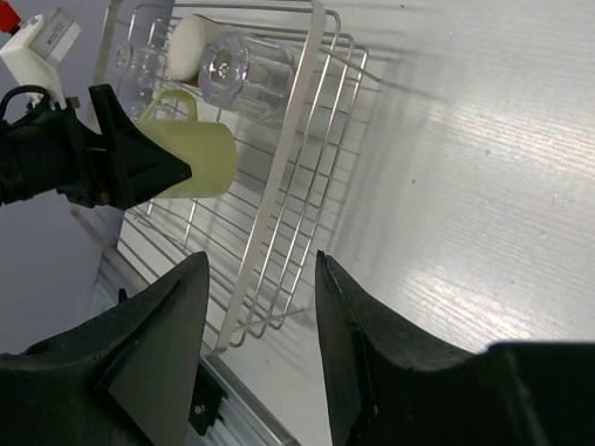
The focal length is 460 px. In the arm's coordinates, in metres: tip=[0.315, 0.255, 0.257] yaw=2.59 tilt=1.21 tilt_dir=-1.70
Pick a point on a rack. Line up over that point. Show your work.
Rack: pixel (258, 232)
Going straight down, the gripper lands at: (535, 269)
Offset right in the picture ≈ -0.163 m
Offset up in the picture ≈ 0.029 m
Picture right, in the arm's axes = (cos(yaw), sin(yaw)) = (cos(2.59), sin(2.59)) = (-0.852, 0.524)
Picture up, in the arm's axes = (-sin(yaw), cos(yaw)) = (-0.524, -0.852)
Move = offset right × picture right + offset up × picture up = -0.163 × (-0.852, 0.524) + 0.029 × (-0.524, -0.852) = (0.124, -0.110) m
Target = tip + move = (0.315, 0.255) + (0.124, -0.110) = (0.439, 0.145) m
Length of the move = √(0.124² + (-0.110)²) = 0.166 m
Lined up before moving (within 0.02 m)? 0.166 ≥ 0.02, so no
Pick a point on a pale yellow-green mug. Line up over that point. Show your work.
Pale yellow-green mug: pixel (203, 144)
Going straight down, the gripper lands at: (535, 269)
Offset right in the picture ≈ -0.265 m
Offset up in the picture ≈ 0.123 m
Picture right, in the arm's axes = (cos(yaw), sin(yaw)) = (cos(2.59), sin(2.59)) = (-0.852, 0.524)
Picture up, in the arm's axes = (-sin(yaw), cos(yaw)) = (-0.524, -0.852)
Move = offset right × picture right + offset up × picture up = -0.265 × (-0.852, 0.524) + 0.123 × (-0.524, -0.852) = (0.161, -0.244) m
Target = tip + move = (0.315, 0.255) + (0.161, -0.244) = (0.476, 0.011) m
Length of the move = √(0.161² + (-0.244)²) = 0.292 m
Lined up before moving (within 0.02 m)? 0.292 ≥ 0.02, so no
